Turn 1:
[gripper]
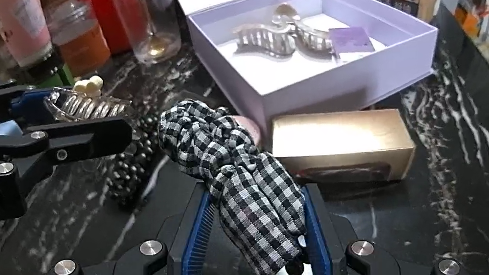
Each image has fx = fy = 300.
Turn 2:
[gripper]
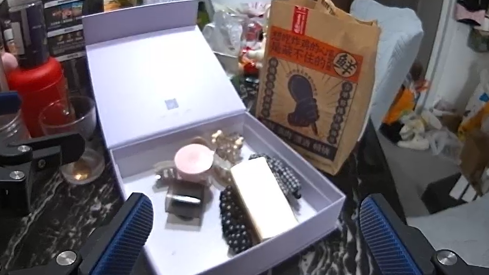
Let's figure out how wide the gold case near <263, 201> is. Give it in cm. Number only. 4.8
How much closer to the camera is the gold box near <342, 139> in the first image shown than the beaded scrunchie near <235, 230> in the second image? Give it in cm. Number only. 11.5
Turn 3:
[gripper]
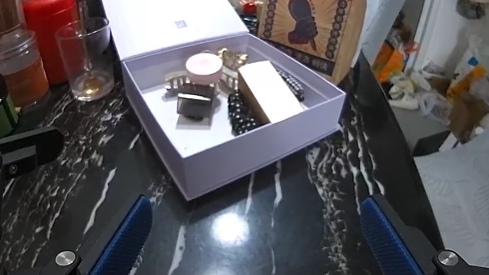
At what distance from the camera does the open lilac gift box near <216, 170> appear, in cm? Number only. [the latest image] 28.4
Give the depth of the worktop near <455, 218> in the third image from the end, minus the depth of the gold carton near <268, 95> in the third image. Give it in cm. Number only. -17.5
